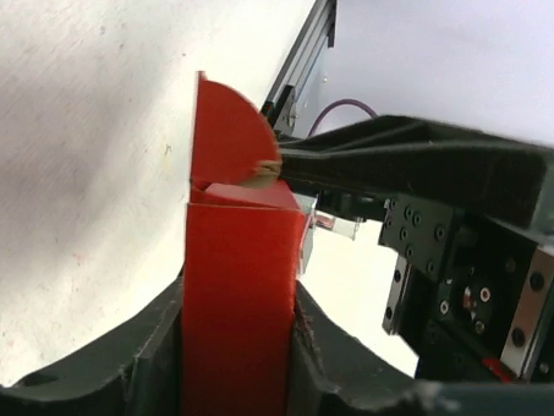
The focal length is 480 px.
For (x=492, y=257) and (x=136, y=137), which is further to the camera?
(x=136, y=137)

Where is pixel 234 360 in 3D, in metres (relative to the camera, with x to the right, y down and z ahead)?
(-0.010, 0.034, 0.105)

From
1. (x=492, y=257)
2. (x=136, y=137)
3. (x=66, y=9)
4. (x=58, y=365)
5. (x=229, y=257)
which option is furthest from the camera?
(x=136, y=137)

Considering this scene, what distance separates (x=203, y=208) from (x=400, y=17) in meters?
0.693

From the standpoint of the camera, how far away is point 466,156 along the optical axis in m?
0.147

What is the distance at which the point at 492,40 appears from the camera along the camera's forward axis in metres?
0.693

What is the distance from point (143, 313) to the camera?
0.107 metres

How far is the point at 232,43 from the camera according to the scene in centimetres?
38.8

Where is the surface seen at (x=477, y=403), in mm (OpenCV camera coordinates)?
(14, 13, 32)

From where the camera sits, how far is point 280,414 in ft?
0.352

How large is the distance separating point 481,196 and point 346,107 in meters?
0.728

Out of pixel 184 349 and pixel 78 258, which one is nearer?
pixel 184 349

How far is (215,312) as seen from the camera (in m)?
0.104

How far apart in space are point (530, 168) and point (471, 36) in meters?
0.643

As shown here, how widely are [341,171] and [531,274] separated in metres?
0.071

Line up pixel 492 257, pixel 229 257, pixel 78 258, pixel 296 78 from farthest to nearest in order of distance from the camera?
pixel 296 78
pixel 78 258
pixel 492 257
pixel 229 257

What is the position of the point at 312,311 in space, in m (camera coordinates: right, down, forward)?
(0.008, 0.024, 0.111)

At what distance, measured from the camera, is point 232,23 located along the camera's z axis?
37.9cm

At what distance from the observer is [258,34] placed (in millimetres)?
446

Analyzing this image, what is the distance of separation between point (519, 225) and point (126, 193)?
21.2cm

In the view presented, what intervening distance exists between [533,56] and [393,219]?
591 millimetres

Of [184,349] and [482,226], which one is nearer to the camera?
[184,349]

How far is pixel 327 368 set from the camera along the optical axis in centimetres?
7.8
